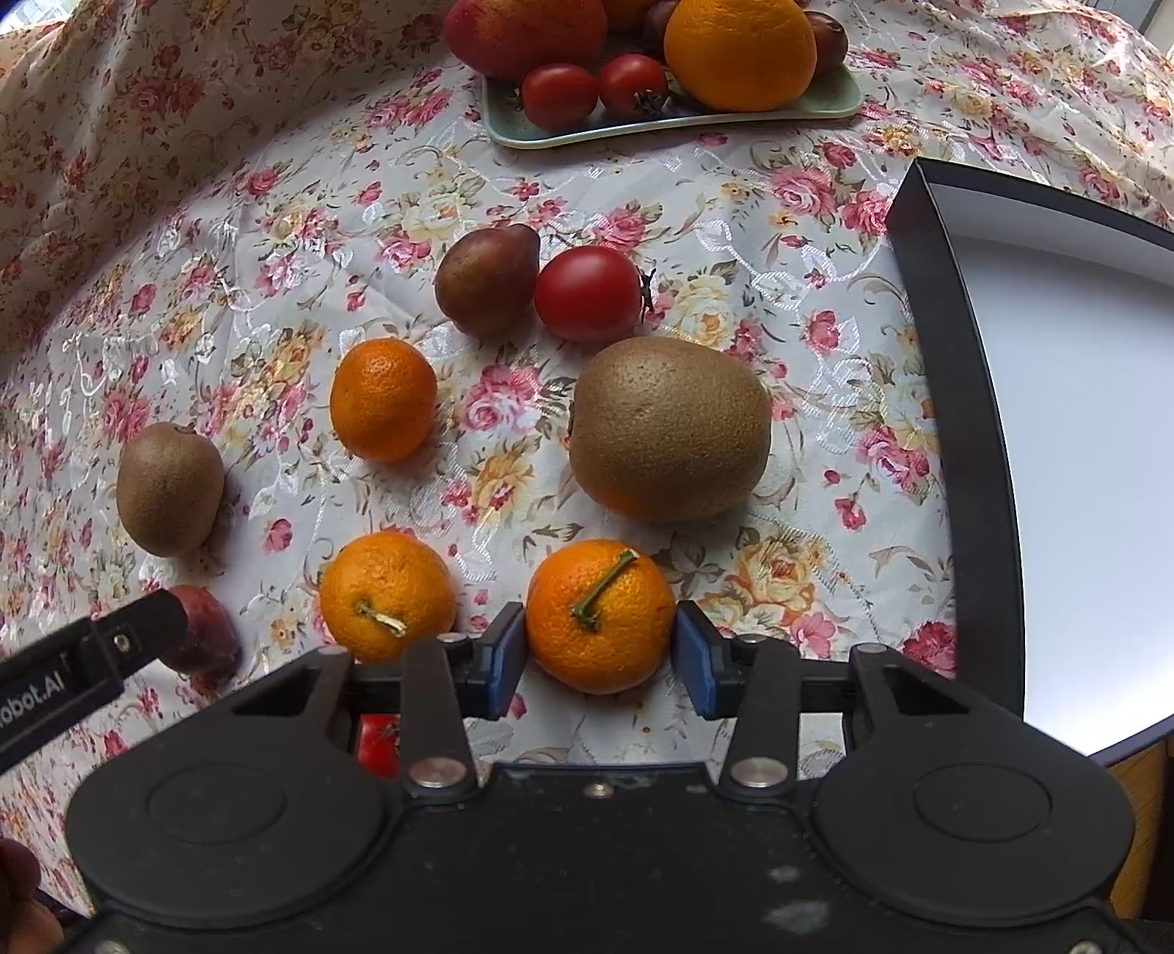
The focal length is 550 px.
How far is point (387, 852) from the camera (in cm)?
4.2
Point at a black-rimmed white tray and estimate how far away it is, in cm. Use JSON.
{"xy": [947, 441], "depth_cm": 15.1}
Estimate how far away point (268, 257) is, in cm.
20.7
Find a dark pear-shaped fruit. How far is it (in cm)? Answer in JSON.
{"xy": [485, 277], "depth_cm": 15.9}
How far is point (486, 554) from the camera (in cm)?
16.6
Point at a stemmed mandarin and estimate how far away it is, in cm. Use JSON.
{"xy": [600, 615], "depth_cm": 11.8}
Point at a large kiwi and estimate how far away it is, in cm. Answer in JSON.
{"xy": [670, 428], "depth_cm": 13.0}
